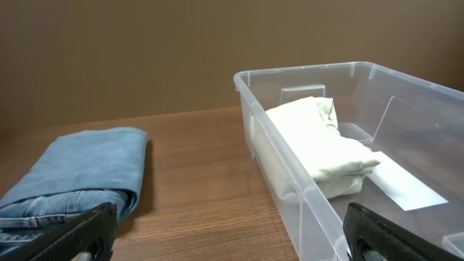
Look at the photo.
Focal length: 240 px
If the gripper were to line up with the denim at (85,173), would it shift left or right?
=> Left
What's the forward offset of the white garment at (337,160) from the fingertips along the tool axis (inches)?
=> 6.8 in
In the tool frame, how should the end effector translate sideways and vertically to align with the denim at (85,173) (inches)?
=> Left: 8.3 in, down: 5.1 in
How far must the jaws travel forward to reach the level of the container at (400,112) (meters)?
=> 0.298 m
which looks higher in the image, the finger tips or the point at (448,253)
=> The finger tips
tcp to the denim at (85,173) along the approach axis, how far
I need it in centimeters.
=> 20.1 cm
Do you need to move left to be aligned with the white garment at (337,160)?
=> No
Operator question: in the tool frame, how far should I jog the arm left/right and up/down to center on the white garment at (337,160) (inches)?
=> Right: 5.0 in, down: 3.4 in
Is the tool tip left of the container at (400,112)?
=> Yes
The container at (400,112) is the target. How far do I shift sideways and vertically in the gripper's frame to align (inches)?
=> Right: 11.1 in, down: 2.8 in
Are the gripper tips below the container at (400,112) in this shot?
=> Yes
